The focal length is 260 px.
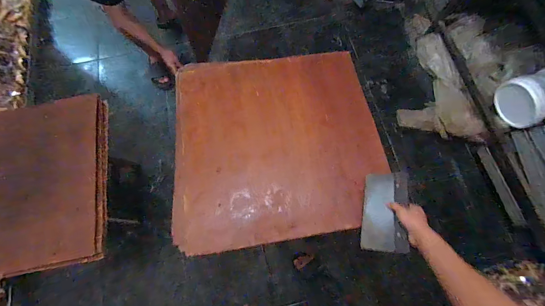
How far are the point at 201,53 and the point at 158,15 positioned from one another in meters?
0.28

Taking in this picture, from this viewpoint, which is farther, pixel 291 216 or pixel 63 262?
pixel 63 262

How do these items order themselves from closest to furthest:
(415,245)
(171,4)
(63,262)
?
(415,245), (63,262), (171,4)

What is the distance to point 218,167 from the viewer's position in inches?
28.98

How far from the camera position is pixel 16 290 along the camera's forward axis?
121.7cm

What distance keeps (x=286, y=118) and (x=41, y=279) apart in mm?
1452

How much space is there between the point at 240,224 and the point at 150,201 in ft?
3.29

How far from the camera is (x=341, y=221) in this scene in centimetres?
67.5

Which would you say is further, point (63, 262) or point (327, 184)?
point (63, 262)

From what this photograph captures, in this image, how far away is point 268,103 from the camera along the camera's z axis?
82.3 cm

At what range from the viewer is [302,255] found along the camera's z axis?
659mm

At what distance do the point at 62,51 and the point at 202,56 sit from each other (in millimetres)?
960

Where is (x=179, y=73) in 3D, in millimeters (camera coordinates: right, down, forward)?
(-306, -261, 857)

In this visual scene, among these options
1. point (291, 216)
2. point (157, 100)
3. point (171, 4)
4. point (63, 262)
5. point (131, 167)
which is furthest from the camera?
point (157, 100)

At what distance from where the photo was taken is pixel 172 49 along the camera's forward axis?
1.38m

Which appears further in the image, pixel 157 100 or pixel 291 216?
pixel 157 100

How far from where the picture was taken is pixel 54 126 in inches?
43.07

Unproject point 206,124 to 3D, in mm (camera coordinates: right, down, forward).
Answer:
(-198, -84, 785)

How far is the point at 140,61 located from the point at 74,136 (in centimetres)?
72.0

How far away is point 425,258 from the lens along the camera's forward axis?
519 millimetres

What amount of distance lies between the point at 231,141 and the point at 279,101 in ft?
0.66

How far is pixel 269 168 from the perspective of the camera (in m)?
0.74

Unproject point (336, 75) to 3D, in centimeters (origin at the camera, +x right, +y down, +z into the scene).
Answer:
(21.2, -25.7, 86.5)
